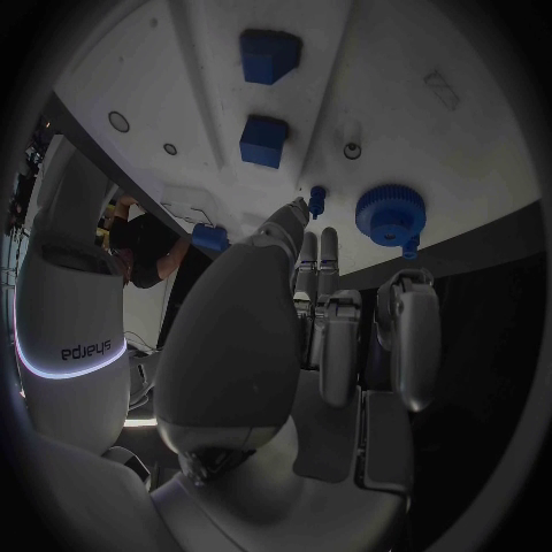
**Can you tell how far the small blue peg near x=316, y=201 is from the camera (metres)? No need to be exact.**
Maybe 0.11 m.

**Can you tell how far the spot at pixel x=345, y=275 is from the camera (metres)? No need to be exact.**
Maybe 0.29 m.

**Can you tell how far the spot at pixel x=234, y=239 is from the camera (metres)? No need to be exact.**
Maybe 0.29 m.

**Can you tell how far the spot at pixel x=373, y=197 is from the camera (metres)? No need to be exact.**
Maybe 0.09 m.

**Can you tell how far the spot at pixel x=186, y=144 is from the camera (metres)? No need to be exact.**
Maybe 0.09 m.

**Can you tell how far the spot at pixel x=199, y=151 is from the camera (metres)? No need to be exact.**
Maybe 0.09 m.

